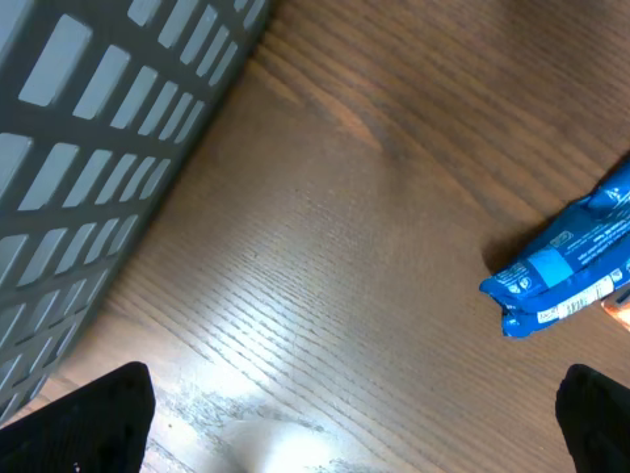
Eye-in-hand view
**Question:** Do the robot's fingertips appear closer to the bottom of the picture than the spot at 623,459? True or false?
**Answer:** False.

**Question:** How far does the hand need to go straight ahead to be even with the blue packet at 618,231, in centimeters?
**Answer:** 16.0 cm.

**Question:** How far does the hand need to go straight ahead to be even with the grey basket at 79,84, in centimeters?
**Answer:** 6.9 cm.

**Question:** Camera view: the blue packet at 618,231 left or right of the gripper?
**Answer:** Right.

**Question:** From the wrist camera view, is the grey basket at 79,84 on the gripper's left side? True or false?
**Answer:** True.

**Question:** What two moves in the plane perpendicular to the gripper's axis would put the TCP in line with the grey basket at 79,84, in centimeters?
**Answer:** 8.5 cm left, 5.7 cm up.

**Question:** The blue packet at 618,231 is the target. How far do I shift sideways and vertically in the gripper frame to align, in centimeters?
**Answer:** 16.1 cm right, 3.7 cm down.

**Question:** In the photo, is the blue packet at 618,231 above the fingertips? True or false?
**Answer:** True.

